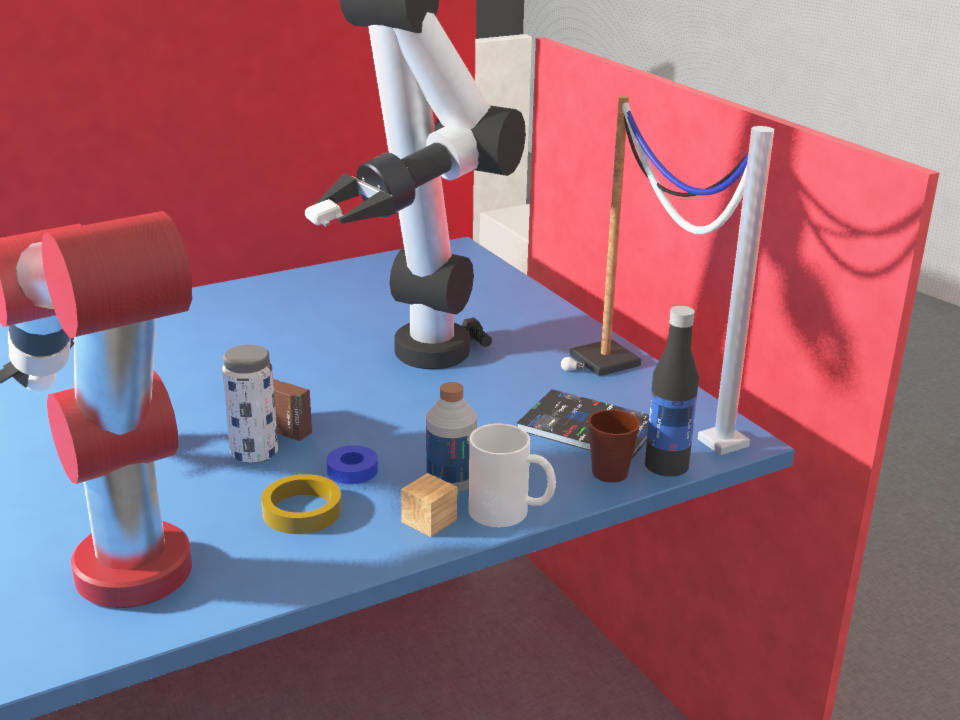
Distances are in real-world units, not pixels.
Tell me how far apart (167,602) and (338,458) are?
1.071ft

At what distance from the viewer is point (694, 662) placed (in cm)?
225.6

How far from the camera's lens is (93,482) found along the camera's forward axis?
1263mm

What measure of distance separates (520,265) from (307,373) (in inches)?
40.75

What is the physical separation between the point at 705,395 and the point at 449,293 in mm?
420

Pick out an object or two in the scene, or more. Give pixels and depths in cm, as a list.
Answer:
- mug [503,475]: 142.1 cm
- bolt [477,331]: 190.8 cm

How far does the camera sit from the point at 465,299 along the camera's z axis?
1838mm

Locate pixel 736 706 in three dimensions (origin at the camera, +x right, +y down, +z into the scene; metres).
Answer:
(0.476, 0.643, 2.164)

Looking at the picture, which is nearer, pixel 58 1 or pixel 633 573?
pixel 58 1

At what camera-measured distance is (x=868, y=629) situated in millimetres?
2569

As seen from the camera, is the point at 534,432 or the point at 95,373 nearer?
the point at 95,373

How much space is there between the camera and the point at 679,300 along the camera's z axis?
2056 millimetres

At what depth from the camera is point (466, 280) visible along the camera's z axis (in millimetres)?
1826

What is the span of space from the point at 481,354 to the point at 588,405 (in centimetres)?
24.5

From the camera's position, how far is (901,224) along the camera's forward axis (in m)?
1.586

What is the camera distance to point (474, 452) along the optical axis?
4.677 feet

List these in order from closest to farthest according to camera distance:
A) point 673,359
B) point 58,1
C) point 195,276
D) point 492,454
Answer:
1. point 492,454
2. point 673,359
3. point 58,1
4. point 195,276

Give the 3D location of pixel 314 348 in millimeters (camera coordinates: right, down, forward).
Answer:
(-269, -19, 1897)
